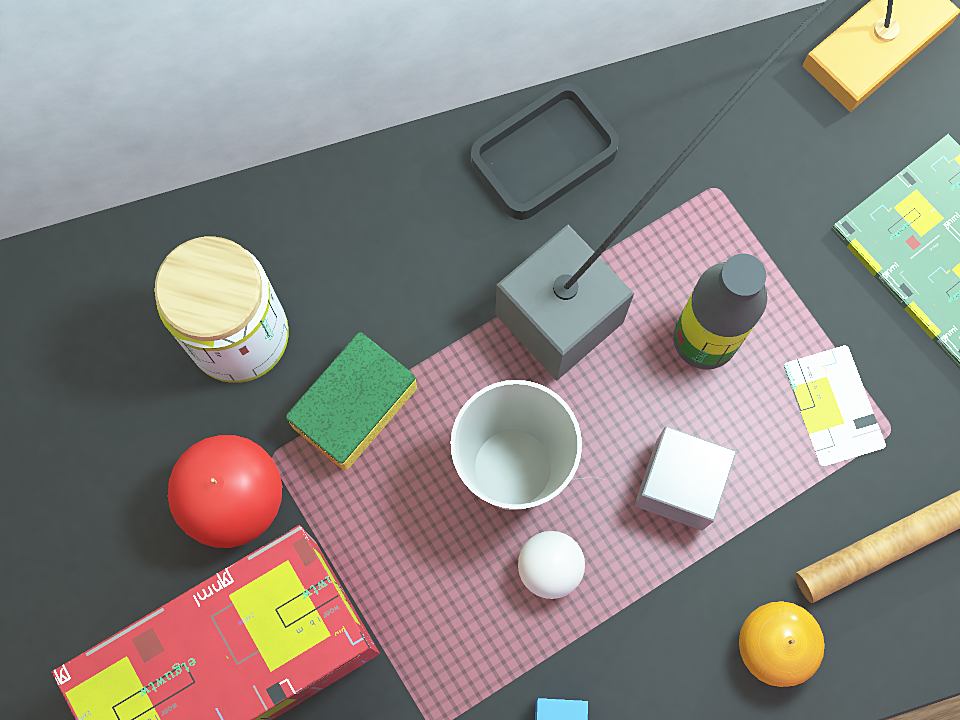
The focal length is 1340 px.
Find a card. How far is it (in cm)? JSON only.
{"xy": [834, 405], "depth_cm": 104.5}
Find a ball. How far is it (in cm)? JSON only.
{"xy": [551, 564], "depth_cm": 96.5}
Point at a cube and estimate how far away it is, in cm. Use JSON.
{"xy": [685, 478], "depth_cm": 97.5}
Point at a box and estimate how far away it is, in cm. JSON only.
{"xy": [227, 644], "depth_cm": 90.3}
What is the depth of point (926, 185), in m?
1.081
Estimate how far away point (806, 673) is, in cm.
95.0
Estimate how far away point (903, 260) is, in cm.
106.5
